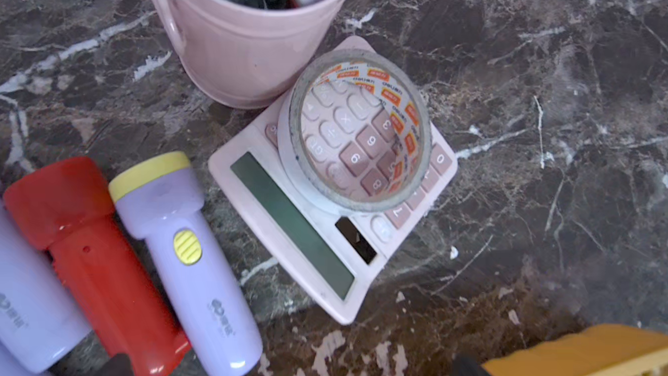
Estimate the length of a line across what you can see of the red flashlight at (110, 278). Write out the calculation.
Real size ~ 12.0 cm
Opposite edges: (40, 169), (170, 372)
Size in the image = sqrt((170 - 40)**2 + (372 - 169)**2) = 241 px
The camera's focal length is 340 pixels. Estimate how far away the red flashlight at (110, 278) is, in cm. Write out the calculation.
Distance = focal length * real size / size in the image = 340 * 12.0 / 241 = 16.9 cm
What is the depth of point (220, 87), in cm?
19.7
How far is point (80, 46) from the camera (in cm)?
21.2
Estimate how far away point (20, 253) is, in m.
0.170
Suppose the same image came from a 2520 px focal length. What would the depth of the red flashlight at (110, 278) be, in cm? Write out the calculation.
Distance = focal length * real size / size in the image = 2520 * 12.0 / 241 = 125.5 cm
